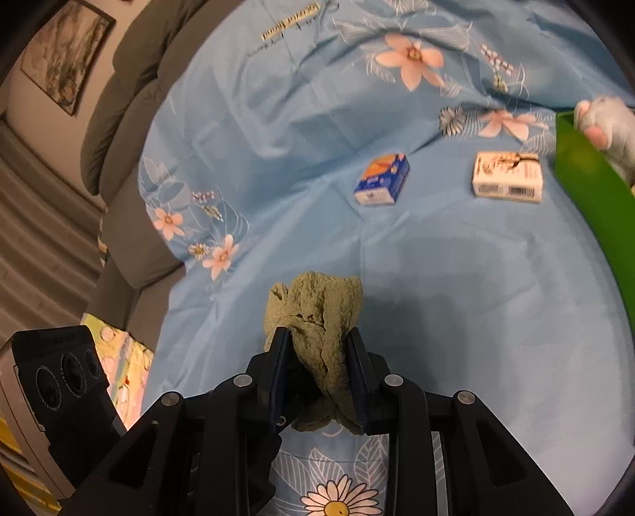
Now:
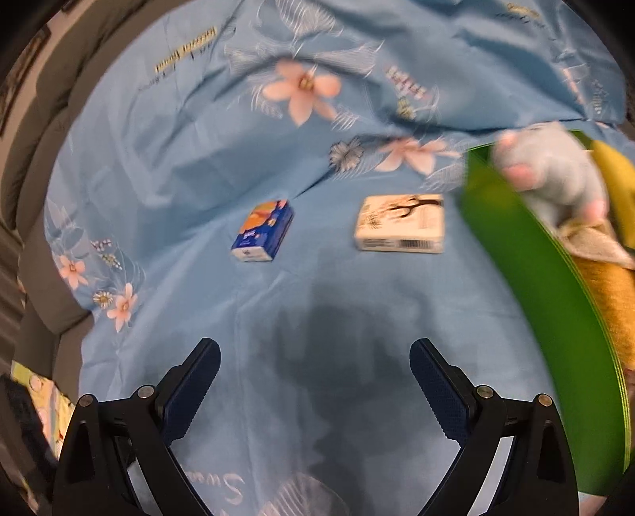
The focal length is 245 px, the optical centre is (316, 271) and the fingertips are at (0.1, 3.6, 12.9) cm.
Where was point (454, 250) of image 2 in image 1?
[550, 201]
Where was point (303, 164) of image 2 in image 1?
[415, 126]
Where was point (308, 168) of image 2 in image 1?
[419, 129]
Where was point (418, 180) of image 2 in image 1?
[517, 144]
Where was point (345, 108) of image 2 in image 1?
[450, 78]
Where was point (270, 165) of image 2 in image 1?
[385, 124]
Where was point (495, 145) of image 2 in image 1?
[575, 111]
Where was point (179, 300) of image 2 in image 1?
[293, 242]
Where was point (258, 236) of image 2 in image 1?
[382, 181]
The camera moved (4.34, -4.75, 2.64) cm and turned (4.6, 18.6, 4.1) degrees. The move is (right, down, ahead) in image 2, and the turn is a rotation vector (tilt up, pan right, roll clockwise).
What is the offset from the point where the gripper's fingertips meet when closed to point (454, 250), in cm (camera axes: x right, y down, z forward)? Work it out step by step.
Match in image 1: (550, 201)
Lens distortion: too large to triangulate
Depth ≈ 18.3 cm
Right of the camera ≈ 11.7 cm
Down from the camera ≈ -1.8 cm
Offset = (right, down, depth) - fingertips = (11.7, -1.8, 18.3) - (0.1, 3.6, 12.9) = (11.6, -5.4, 5.4) cm
Would closing now pinch that exact spot? no
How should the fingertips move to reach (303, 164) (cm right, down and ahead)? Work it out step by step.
Match in image 1: (415, 126)
Lens distortion: too large to triangulate
Depth ≈ 29.3 cm
Right of the camera ≈ -1.6 cm
Down from the camera ≈ -13.7 cm
Offset = (right, down, depth) - fingertips = (-1.6, -13.7, 29.3) - (0.1, 3.6, 12.9) = (-1.7, -17.3, 16.4) cm
Would closing now pinch that exact spot? no
